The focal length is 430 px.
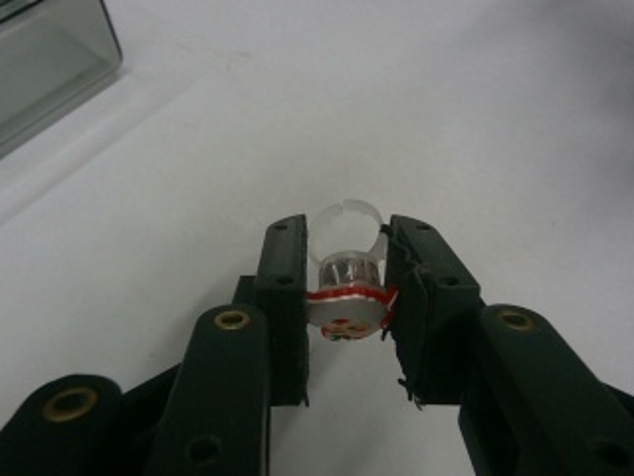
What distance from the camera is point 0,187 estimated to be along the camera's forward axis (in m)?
0.15

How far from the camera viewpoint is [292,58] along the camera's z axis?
0.19m

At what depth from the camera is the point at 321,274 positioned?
0.299 feet

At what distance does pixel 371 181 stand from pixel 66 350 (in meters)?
0.12

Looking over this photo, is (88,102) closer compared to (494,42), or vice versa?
(88,102)

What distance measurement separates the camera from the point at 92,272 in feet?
0.46

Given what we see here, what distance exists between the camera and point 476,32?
20.5cm

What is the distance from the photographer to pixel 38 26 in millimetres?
181

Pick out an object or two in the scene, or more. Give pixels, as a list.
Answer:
- small toy ring (345, 278)

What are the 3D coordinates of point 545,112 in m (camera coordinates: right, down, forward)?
(0.098, -0.054, 0.186)

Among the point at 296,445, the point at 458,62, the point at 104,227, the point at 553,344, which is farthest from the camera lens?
the point at 458,62

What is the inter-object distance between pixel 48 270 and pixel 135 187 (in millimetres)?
40

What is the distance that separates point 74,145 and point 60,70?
0.04 meters

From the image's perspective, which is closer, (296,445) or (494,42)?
(296,445)

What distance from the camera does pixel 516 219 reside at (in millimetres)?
161

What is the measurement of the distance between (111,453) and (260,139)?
0.13m

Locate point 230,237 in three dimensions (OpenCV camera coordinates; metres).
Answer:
(-0.030, 0.000, 0.149)

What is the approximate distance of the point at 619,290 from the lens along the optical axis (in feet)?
0.50
